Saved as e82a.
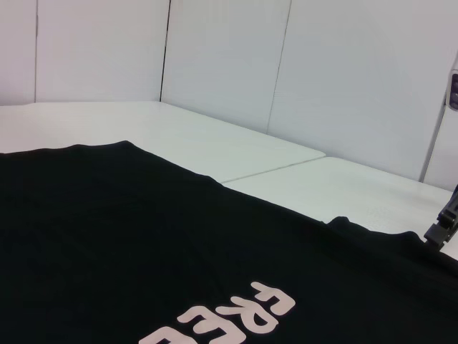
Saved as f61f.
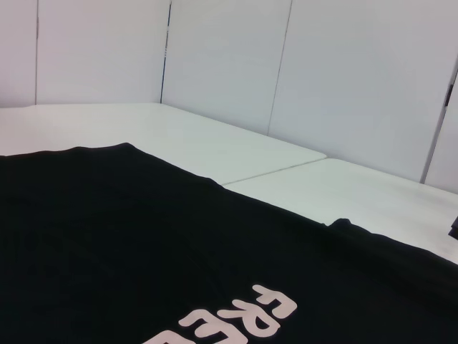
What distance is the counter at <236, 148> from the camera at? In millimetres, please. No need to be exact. 936mm
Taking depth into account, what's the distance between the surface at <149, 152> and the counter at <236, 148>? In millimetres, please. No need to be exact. 210mm
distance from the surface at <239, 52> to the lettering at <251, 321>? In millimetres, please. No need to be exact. 863mm
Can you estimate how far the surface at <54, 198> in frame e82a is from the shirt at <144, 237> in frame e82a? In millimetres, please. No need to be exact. 139mm
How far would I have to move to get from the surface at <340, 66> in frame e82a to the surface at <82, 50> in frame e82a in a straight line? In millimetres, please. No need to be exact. 609mm
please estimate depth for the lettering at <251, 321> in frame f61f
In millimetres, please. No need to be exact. 367mm
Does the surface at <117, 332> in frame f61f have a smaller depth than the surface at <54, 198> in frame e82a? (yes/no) Yes
